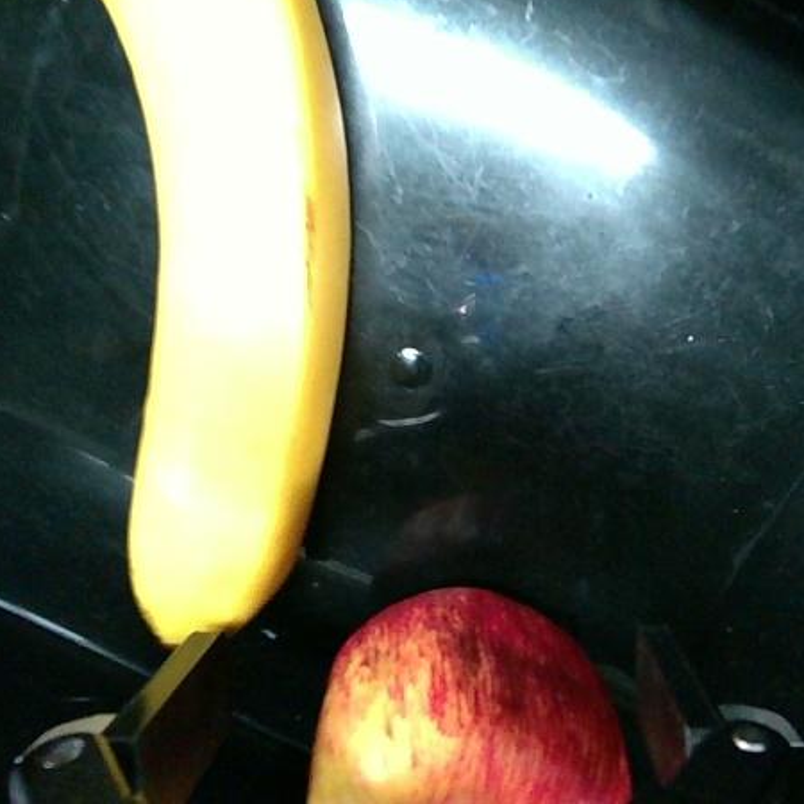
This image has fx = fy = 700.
> Would moving the gripper leftward in the image take it from the apple toward the banana?
a: yes b: no
a
> If the robot grabbed at the view's centre and missed the banana, which way should the next attempt move, right or left?
a: left b: right
a
